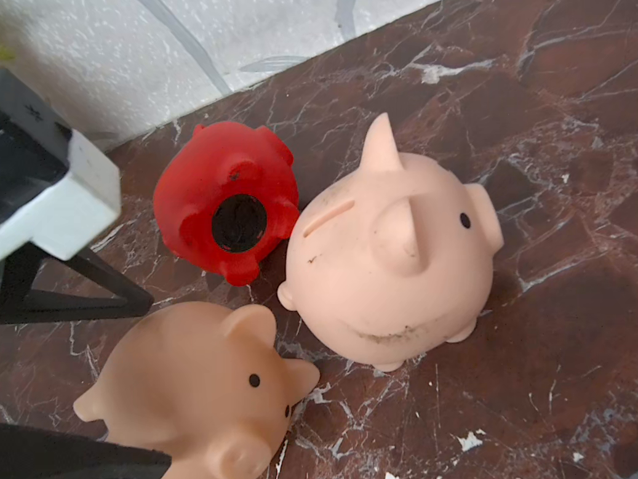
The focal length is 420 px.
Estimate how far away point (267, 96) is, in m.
0.50
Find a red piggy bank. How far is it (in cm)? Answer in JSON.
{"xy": [226, 194], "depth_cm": 30.4}
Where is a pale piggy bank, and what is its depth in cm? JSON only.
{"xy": [387, 257], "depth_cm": 18.3}
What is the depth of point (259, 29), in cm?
51.3
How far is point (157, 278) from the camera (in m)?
0.45
